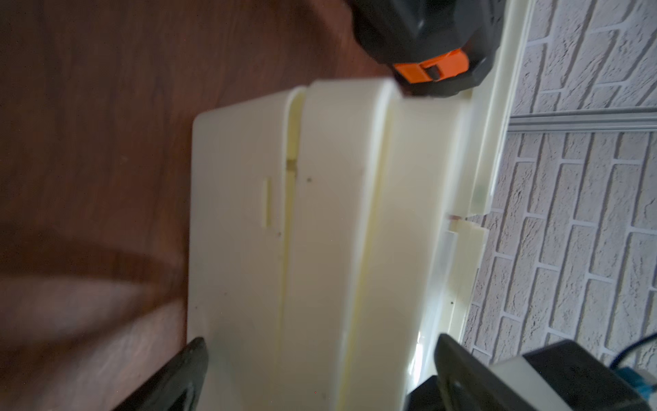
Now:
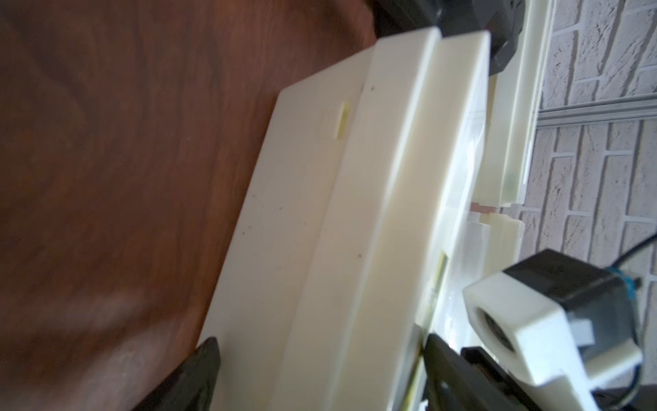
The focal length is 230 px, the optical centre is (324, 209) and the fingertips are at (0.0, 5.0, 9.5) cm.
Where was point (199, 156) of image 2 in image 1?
[140, 179]
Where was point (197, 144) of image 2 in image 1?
[137, 164]
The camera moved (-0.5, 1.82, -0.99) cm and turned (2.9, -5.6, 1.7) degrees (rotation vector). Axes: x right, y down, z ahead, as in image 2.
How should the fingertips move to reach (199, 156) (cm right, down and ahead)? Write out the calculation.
In image 1: (140, 179)
Lens distortion: small
Without the rotation = (140, 179) rotated by (-2.9, 5.6, -1.7) degrees = (174, 197)
Parallax in y = 197 − 156 = 41 px
Pixels from centre = 197 − 209 = -12 px
Depth = (focal length × move down − pixels from centre × move ahead) ÷ parallax = (230 × 1.82 − (-12) × (-0.99)) ÷ 41 = (418.6 − 11.88) ÷ 41 = 406.72 ÷ 41 = 9.9 cm
Right of the camera = (x − centre x) × depth ÷ focal length = (199 − 324) × 9.9 ÷ 230 = -5.4 cm
Down from the camera = (y − centre y) × depth ÷ focal length = (156 − 209) × 9.9 ÷ 230 = -2.3 cm
Offset = (right, down, depth) − fingertips = (-5.4, -2.3, 9.9) − (0.0, 5.0, 9.5) = (-5.4, -7.3, 0.4) cm
Would closing now pinch that exact spot? no
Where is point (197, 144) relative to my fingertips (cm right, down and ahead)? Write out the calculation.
In image 1: (137, 164)
Lens distortion: small
Without the rotation = (137, 164) rotated by (-2.9, 5.6, -1.7) degrees = (172, 183)
Parallax in y = 183 − 144 = 39 px
Pixels from centre = 183 − 209 = -26 px
Depth = (focal length × move down − pixels from centre × move ahead) ÷ parallax = (230 × 1.82 − (-26) × (-0.99)) ÷ 39 = (418.6 − 25.74) ÷ 39 = 392.86 ÷ 39 = 10.1 cm
Right of the camera ≈ -5.5 cm
Down from the camera ≈ -2.7 cm
Offset = (right, down, depth) − fingertips = (-5.5, -2.7, 10.1) − (0.0, 5.0, 9.5) = (-5.5, -7.7, 0.6) cm
Would closing now pinch that exact spot? no
